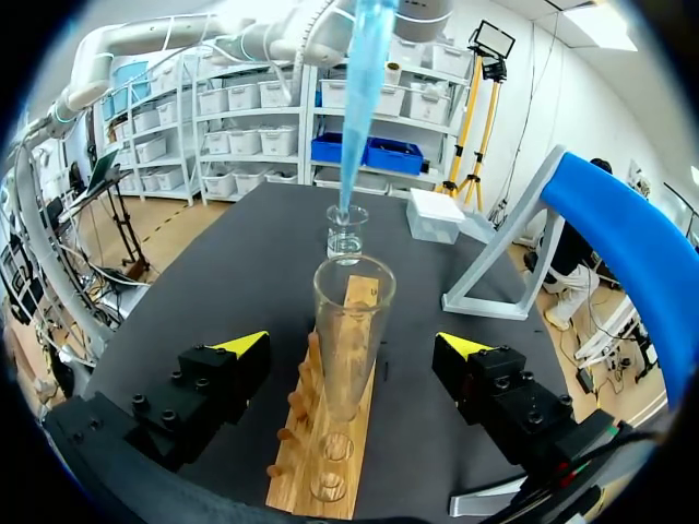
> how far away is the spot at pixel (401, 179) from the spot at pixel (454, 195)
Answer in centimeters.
66 centimeters
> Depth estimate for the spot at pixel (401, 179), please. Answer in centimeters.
207 centimeters
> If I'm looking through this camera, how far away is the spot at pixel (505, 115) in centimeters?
159 centimeters
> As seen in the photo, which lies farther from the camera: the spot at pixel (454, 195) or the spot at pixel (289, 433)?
the spot at pixel (454, 195)
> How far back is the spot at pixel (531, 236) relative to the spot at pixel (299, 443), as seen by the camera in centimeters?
204 centimeters
